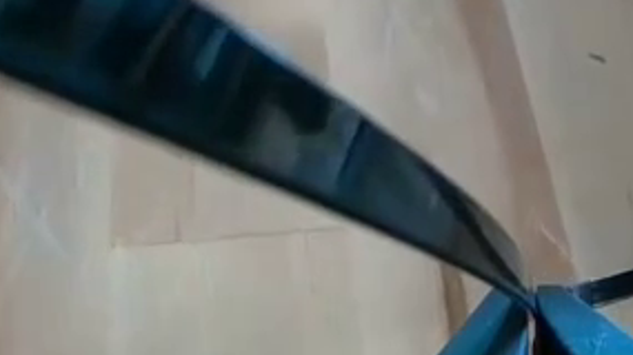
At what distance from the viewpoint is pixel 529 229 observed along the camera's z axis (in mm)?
141

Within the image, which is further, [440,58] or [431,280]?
[440,58]

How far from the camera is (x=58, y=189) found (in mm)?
148

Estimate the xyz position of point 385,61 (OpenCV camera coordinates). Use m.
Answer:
(0.016, -0.026, 0.163)

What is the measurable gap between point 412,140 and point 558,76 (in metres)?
0.040

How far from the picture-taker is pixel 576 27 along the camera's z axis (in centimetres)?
16.8

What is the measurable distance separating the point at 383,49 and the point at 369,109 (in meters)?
0.017

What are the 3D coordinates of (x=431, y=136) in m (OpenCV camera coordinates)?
(0.025, -0.009, 0.153)

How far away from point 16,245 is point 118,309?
23mm

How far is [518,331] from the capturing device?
0.083 m

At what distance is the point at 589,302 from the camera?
0.436 ft

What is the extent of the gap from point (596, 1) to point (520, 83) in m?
0.036

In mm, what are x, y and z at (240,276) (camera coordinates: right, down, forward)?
(-13, 18, 138)

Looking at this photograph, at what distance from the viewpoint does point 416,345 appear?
130 mm

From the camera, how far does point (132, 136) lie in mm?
154

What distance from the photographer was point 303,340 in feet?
0.431

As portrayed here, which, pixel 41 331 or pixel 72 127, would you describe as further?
pixel 72 127

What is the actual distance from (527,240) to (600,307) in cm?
2.0

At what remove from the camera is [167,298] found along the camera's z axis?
136 millimetres

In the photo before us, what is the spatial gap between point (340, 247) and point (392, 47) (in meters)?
0.051
